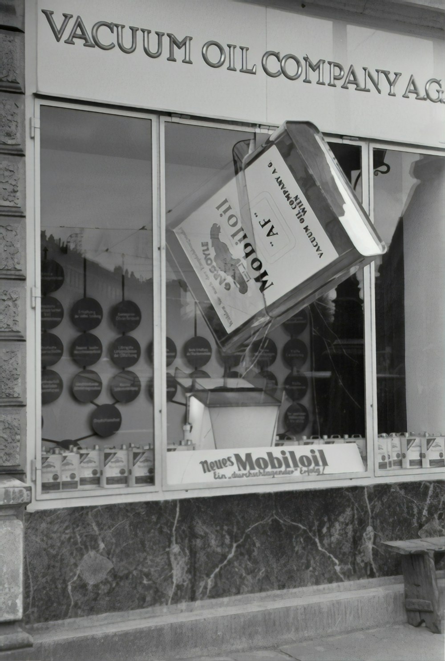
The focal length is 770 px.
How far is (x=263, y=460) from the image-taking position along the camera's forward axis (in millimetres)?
5289

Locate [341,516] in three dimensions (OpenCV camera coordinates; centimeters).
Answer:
(86, 134, 550)

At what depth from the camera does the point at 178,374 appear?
5.19 metres

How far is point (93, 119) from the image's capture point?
16.3 feet

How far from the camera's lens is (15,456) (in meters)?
4.52

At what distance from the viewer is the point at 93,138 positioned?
5.01m

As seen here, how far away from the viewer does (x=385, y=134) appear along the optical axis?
578 cm

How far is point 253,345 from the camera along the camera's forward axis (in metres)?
5.44

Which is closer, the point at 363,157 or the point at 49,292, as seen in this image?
the point at 49,292

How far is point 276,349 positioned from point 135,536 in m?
1.63

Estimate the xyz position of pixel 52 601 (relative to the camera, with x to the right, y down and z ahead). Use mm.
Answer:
(-1028, 1637, 4637)

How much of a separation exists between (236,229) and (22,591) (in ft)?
8.93

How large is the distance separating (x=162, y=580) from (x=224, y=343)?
162cm

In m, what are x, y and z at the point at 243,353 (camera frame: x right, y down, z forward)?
(0.15, 0.16, 5.42)

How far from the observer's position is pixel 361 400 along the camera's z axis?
18.7 feet

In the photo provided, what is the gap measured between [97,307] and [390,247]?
7.74 feet

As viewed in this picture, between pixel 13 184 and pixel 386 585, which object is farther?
pixel 386 585

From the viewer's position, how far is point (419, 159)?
6.02 meters

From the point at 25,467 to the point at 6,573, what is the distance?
0.62 metres

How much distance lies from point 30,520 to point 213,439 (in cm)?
131
